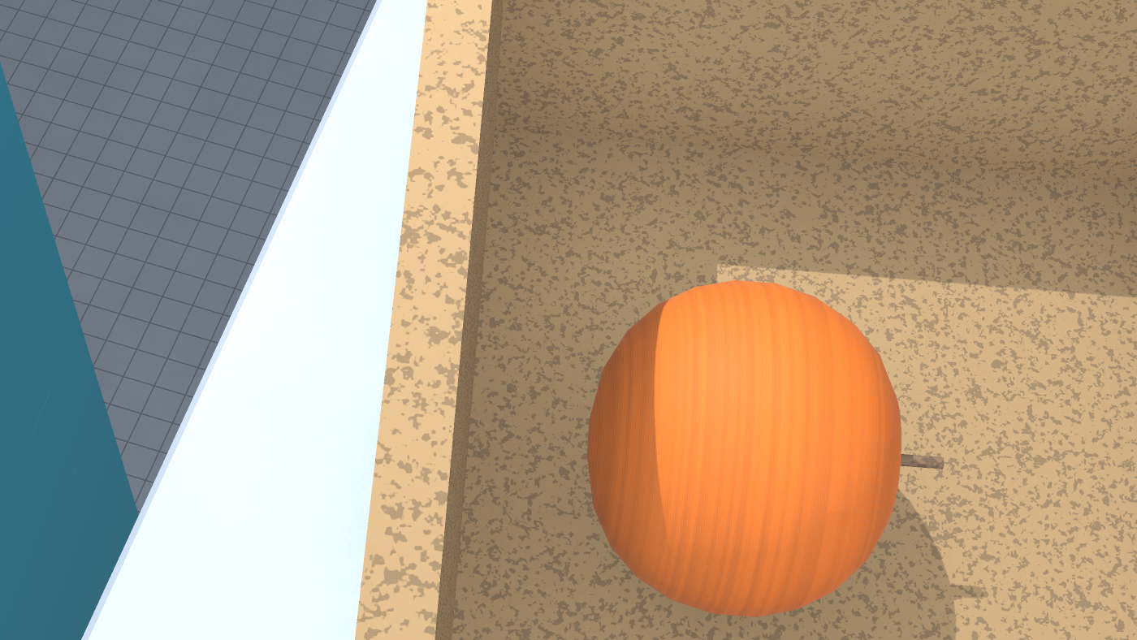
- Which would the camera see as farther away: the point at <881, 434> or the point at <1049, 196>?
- The point at <1049, 196>
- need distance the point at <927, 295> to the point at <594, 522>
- 10.3 centimeters
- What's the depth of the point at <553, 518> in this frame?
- 40.6 centimeters
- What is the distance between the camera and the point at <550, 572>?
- 40.0 centimeters
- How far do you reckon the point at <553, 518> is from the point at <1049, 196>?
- 15.6 centimeters
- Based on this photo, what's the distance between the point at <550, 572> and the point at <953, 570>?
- 9.0 centimeters
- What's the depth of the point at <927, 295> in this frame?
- 44.4 centimeters
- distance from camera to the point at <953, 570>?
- 40.7 centimeters
